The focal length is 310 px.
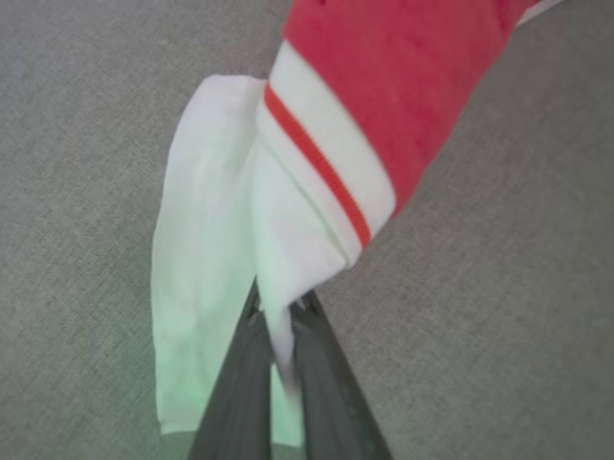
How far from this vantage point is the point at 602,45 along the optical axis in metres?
0.140

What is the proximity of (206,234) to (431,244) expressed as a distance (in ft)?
0.290

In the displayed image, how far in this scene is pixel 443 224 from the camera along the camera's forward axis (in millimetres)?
126

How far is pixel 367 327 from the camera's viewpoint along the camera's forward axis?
120 mm

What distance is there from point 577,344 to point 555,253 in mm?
36

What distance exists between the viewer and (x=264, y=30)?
13.8 cm

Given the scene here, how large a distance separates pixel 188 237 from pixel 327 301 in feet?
0.198

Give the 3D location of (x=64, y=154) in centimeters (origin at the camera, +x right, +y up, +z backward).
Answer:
(-11.0, 3.4, -13.3)

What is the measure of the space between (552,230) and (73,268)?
0.639 ft

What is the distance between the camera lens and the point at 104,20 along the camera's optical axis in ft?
0.479

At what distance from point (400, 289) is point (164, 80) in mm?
135

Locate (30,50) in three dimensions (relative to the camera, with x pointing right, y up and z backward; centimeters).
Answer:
(-14.5, 9.5, -14.7)

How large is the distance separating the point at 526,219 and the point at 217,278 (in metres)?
0.124

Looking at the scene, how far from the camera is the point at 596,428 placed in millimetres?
124

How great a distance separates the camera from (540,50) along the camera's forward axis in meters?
0.137

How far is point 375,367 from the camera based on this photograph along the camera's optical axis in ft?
0.389

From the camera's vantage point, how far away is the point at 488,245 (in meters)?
0.126

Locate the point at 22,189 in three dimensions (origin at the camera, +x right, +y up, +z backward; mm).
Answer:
(-131, 19, -132)
